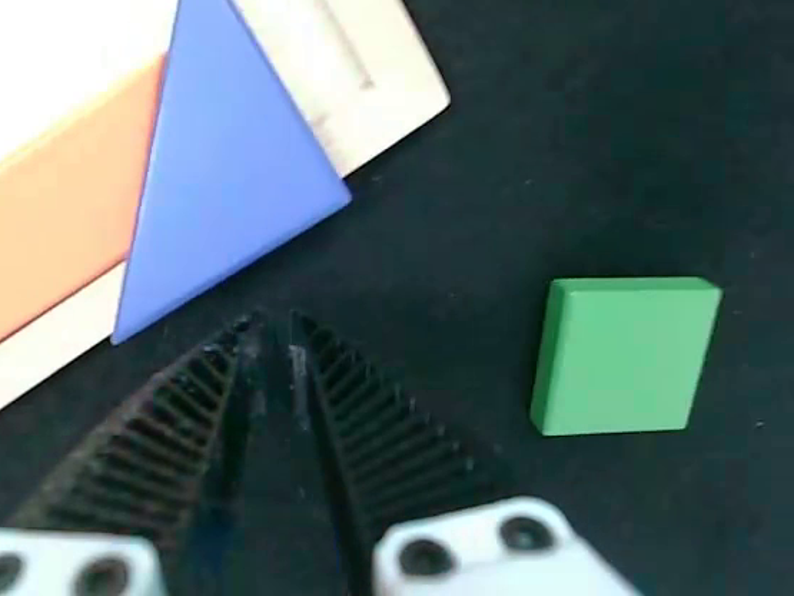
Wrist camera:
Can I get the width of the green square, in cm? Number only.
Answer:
3.7
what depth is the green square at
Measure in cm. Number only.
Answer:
14.2
